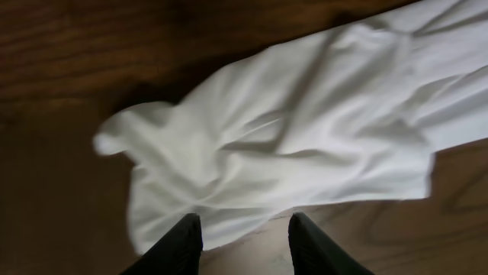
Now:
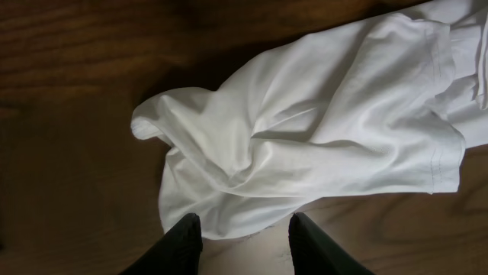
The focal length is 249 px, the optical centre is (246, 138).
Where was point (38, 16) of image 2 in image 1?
[21, 32]
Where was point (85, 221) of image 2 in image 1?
[74, 233]
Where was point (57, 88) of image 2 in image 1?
[42, 102]
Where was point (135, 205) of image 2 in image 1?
[124, 216]
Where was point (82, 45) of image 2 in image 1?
[66, 59]
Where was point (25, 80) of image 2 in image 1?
[10, 95]
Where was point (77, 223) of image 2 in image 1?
[66, 235]
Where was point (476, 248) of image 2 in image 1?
[470, 247]
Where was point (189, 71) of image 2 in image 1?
[172, 80]
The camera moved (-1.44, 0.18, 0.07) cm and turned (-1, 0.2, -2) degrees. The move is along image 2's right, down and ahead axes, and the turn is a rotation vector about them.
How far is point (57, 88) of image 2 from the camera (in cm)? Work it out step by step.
Same point in image 1: (42, 102)
Lens distortion: small
Without the rotation = (42, 102) rotated by (1, -0.2, 2) degrees = (41, 90)
Parallax in x = 41 - 57 = -16 px
Pixels from centre = 41 - 246 = -205 px
Depth = (focal length * move right - pixels from centre * move ahead) / parallax = (249 * (-1.44) - (-205) * 0.07) / (-16) = (-358.56 - (-14.35)) / (-16) = -344.21 / (-16) = 21.5 cm
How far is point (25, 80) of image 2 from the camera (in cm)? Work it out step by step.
Same point in image 1: (10, 95)
Lens distortion: small
Without the rotation = (10, 95) rotated by (1, -0.2, 2) degrees = (9, 82)
Parallax in x = 9 - 25 = -16 px
Pixels from centre = 9 - 246 = -237 px
Depth = (focal length * move right - pixels from centre * move ahead) / parallax = (249 * (-1.44) - (-237) * 0.07) / (-16) = (-358.56 - (-16.59)) / (-16) = -341.97 / (-16) = 21.4 cm
